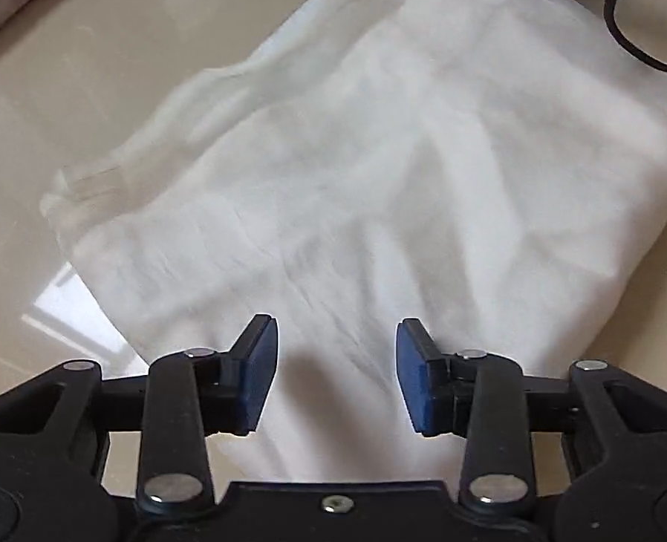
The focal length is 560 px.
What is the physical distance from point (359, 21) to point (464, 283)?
150 mm

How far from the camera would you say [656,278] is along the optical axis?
183 mm

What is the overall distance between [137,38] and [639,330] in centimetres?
30.4

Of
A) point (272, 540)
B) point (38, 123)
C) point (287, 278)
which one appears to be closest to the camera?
point (272, 540)

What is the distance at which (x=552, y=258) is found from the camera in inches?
6.75

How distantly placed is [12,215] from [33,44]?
14.9 cm

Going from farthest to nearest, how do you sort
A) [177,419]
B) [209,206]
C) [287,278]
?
[209,206] → [287,278] → [177,419]

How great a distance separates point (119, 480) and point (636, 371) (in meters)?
0.19

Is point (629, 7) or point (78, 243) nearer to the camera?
point (78, 243)

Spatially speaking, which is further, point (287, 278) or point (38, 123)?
point (38, 123)

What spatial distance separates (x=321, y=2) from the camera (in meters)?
0.26

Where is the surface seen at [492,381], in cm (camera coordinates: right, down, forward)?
(2.8, 2.0, 9.4)

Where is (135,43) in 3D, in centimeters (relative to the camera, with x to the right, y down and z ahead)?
(-12.0, -13.3, 29.5)

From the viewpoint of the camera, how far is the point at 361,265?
18.7cm

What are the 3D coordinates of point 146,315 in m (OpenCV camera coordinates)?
(-0.066, 0.017, 0.188)

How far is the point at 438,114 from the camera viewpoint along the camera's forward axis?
215 millimetres

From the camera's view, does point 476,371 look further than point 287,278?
No

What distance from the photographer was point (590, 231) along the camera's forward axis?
0.562 feet

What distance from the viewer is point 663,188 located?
17.6cm

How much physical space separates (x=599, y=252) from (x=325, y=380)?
0.10 metres

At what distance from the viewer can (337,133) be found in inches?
9.18

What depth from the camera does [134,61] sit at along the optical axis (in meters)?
0.29

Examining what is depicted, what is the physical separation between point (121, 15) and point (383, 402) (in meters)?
0.29
